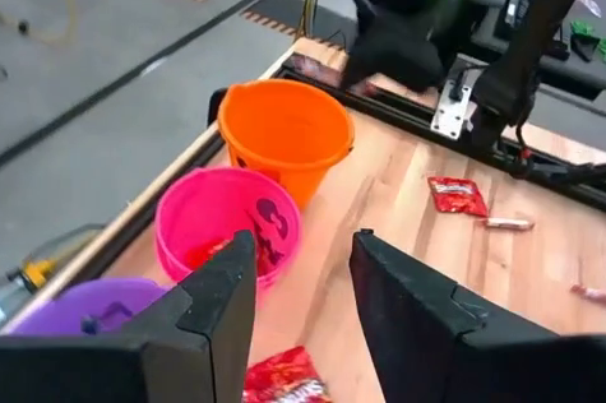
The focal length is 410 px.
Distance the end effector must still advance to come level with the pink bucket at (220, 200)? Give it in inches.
13.7 in
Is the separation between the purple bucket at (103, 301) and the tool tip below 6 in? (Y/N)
N
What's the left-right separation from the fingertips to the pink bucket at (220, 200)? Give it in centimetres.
left by 6.7 cm
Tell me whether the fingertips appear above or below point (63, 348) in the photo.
above
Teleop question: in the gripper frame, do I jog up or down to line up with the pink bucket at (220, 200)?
down
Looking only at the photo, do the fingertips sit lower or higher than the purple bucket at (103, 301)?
higher
